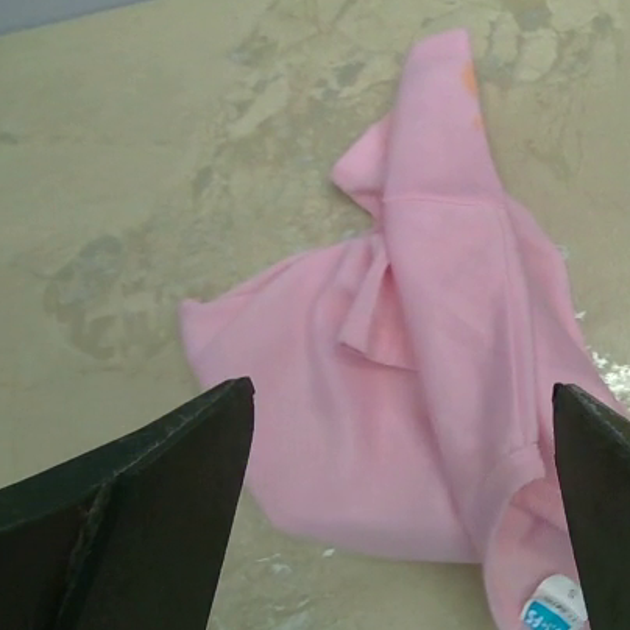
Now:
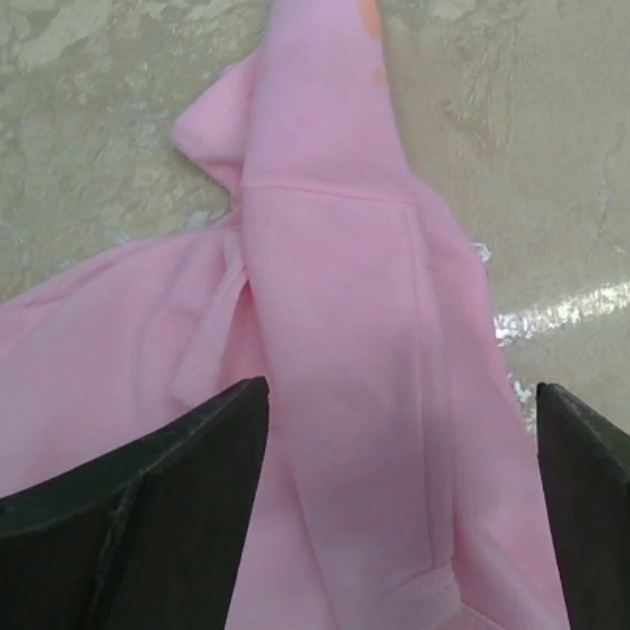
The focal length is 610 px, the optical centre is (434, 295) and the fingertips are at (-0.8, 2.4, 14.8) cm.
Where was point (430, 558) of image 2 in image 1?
[521, 441]
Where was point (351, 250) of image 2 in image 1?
[460, 240]
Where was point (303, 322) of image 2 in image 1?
[428, 288]
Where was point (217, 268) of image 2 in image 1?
[365, 262]
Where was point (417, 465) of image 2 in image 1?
[509, 378]
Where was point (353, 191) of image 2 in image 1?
[460, 200]
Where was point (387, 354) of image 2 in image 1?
[487, 306]
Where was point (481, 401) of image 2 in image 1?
[562, 350]
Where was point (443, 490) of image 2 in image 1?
[529, 394]
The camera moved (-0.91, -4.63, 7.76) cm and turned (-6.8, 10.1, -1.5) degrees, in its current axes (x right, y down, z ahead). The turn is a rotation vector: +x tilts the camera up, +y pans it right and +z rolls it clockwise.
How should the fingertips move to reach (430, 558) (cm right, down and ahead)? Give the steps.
Same point in image 1: (521, 441)
Lens distortion: small
Corrected for the turn = (521, 441) rotated by (6.8, -10.1, 1.5) degrees = (409, 366)
Parallax in y = 366 − 558 = -192 px
Pixels from centre = 366 − 295 = 71 px
Depth = (focal length × move down − pixels from centre × move ahead) / parallax = (610 × (-4.63) − 71 × 7.76) / (-192) = (-2824.3 − 550.96) / (-192) = -3375.26 / (-192) = 17.6 cm
Right of the camera = (x − centre x) × depth / focal length = (430 − 434) × 17.6 / 610 = -0.1 cm
Down from the camera = (y − centre y) × depth / focal length = (558 − 295) × 17.6 / 610 = 7.6 cm
Offset = (right, down, depth) − fingertips = (-0.1, 7.6, 17.6) − (-0.8, 2.4, 14.8) = (0.7, 5.2, 2.8) cm
If I closed now, would that point be between the fingertips? no
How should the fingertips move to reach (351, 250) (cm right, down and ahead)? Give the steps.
Same point in image 1: (460, 240)
Lens distortion: small
Corrected for the turn = (460, 240) rotated by (6.8, -10.1, 1.5) degrees = (354, 164)
Parallax in y = 164 − 250 = -86 px
Pixels from centre = 164 − 295 = -131 px
Depth = (focal length × move down − pixels from centre × move ahead) / parallax = (610 × (-4.63) − (-131) × 7.76) / (-86) = (-2824.3 − (-1016.56)) / (-86) = -1807.74 / (-86) = 21.0 cm
Right of the camera = (x − centre x) × depth / focal length = (351 − 434) × 21.0 / 610 = -2.9 cm
Down from the camera = (y − centre y) × depth / focal length = (250 − 295) × 21.0 / 610 = -1.5 cm
Offset = (right, down, depth) − fingertips = (-2.9, -1.5, 21.0) − (-0.8, 2.4, 14.8) = (-2.1, -3.9, 6.2) cm
If I closed now, would that point be between the fingertips? no
